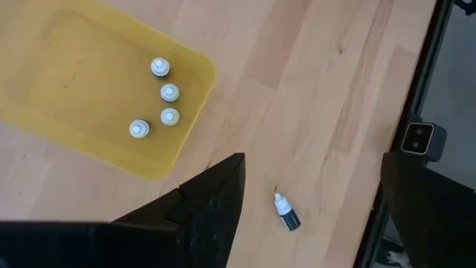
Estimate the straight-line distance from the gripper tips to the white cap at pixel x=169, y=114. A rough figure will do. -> 22 centimeters.
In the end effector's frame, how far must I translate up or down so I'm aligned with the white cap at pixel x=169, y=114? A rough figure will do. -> Down by 4 centimeters.
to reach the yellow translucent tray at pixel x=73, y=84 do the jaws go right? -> No.
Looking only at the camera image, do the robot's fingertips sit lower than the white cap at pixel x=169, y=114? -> Yes.
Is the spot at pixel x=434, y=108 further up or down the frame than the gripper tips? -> Up.
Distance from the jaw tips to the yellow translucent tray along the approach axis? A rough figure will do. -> 20 centimeters.
